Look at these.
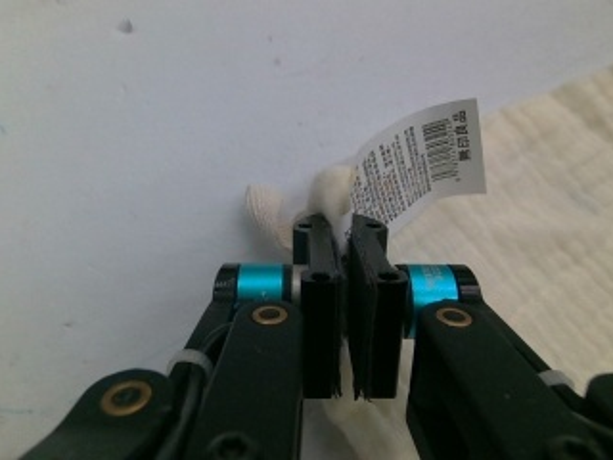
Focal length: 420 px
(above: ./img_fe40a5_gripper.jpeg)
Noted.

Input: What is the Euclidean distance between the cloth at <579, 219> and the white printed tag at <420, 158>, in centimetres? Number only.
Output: 6.5
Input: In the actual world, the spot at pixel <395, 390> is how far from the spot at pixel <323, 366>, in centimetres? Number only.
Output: 1.5
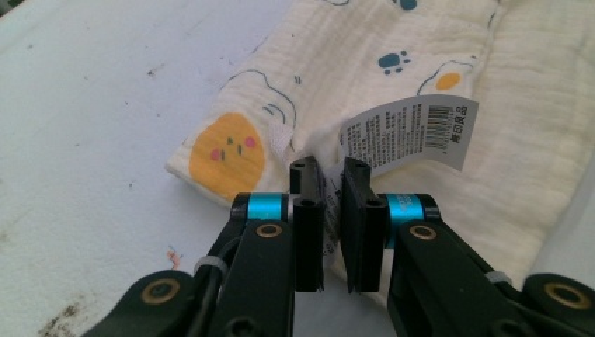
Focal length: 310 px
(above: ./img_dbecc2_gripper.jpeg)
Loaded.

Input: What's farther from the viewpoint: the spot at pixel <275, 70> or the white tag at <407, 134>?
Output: spot at pixel <275, 70>
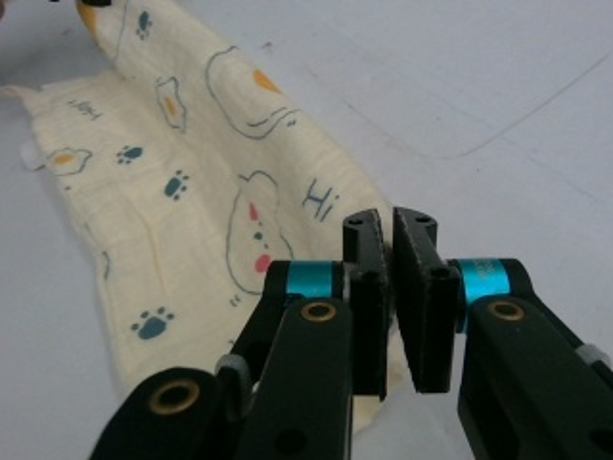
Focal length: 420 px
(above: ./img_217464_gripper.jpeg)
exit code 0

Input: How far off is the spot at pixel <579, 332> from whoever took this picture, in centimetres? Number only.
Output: 13.6
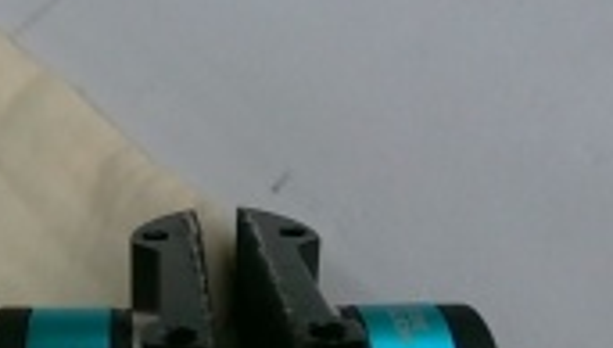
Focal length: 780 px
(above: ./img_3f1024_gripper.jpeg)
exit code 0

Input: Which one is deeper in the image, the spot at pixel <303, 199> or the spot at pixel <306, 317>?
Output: spot at pixel <303, 199>
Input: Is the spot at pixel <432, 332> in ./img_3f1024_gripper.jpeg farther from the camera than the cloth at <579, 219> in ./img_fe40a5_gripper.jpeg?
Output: Nope
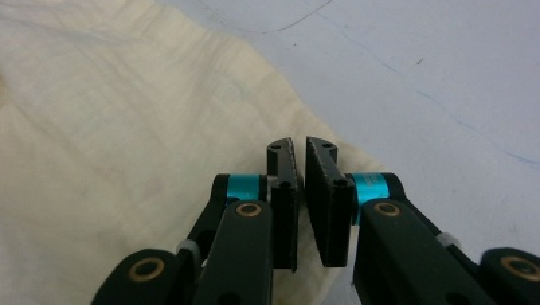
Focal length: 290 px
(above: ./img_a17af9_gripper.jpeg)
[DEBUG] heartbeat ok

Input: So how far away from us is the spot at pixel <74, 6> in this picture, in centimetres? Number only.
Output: 15.3
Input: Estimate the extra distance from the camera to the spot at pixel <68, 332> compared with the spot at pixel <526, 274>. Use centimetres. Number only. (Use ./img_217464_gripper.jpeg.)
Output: 11.9
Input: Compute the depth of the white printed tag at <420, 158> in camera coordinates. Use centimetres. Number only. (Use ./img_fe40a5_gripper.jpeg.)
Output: 11.8
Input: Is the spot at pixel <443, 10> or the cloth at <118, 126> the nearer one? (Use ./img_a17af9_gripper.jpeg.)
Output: cloth at <118, 126>
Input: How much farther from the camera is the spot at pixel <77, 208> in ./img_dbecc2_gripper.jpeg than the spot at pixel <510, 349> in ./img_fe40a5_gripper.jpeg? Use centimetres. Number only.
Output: 9.8
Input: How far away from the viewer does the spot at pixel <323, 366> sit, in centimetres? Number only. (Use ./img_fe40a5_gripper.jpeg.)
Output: 7.9
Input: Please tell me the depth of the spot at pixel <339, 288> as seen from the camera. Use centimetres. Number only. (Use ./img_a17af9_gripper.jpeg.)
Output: 8.3
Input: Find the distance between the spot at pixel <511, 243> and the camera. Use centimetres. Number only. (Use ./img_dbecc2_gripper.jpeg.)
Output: 11.0
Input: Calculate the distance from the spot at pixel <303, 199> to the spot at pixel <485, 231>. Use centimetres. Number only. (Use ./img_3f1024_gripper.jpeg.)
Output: 2.8
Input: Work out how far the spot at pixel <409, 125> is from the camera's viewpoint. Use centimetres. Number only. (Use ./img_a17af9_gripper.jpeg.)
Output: 11.9
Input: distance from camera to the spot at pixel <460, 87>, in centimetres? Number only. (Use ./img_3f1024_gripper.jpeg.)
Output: 13.9
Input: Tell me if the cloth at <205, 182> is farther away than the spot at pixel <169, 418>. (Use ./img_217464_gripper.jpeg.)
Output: Yep
